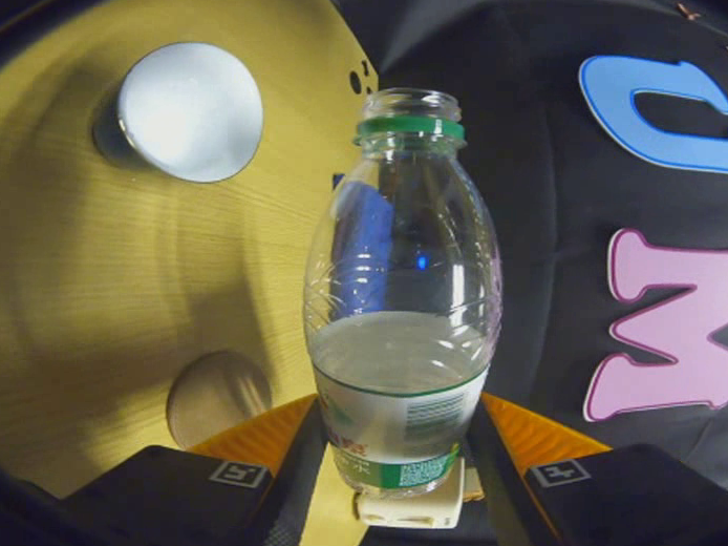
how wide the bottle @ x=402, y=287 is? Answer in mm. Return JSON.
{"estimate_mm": 60}

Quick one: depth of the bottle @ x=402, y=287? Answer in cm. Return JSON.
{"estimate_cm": 9.0}

